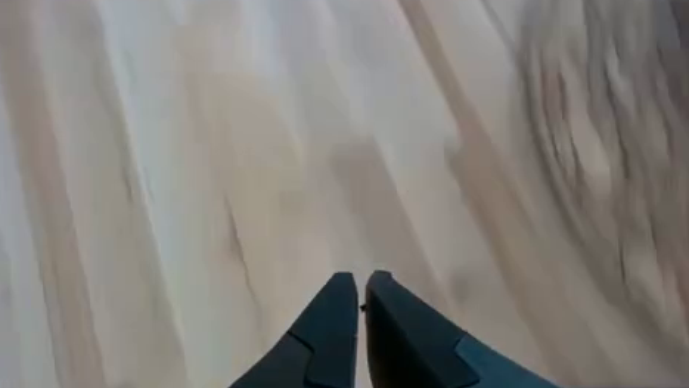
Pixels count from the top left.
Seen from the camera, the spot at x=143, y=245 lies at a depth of 0.269 meters.
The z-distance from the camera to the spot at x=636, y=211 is 0.247 meters.
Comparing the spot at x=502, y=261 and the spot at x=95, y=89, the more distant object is the spot at x=95, y=89.
